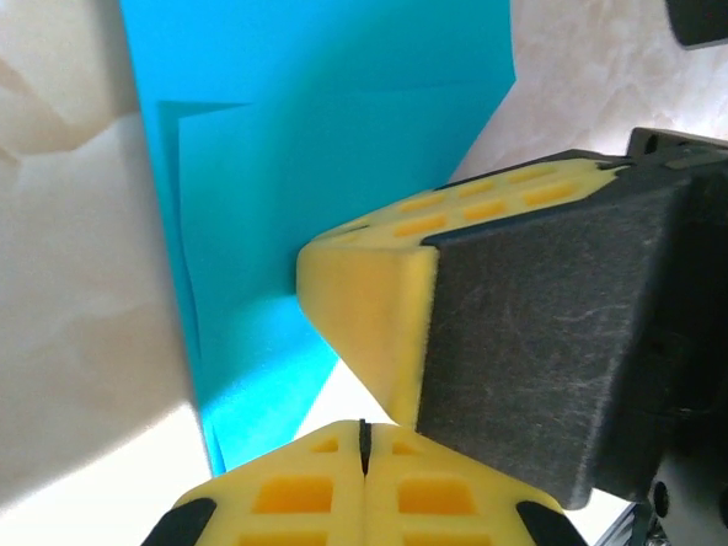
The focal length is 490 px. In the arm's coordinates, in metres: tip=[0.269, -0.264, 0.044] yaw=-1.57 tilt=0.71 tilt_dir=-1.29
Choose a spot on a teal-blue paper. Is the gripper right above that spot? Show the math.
Teal-blue paper: pixel (314, 98)
Going straight down, the gripper lands at: (285, 387)
Offset right in the picture ≈ 0.008 m
Offset up in the picture ≈ 0.066 m
Picture right, in the arm's axes = (cos(yaw), sin(yaw)) = (cos(-1.57), sin(-1.57)) = (0.001, -1.000)
Picture up, in the arm's axes = (-sin(yaw), cos(yaw)) = (1.000, 0.001)
Move = offset right × picture right + offset up × picture up = 0.008 × (0.001, -1.000) + 0.066 × (1.000, 0.001) = (0.066, -0.008) m
Target = tip + move = (0.269, -0.264) + (0.066, -0.008) = (0.335, -0.272) m
Distance to move = √(0.066² + (-0.008)²) = 0.066 m
Lined up (within 0.02 m)? 0.066 ≥ 0.02, so no
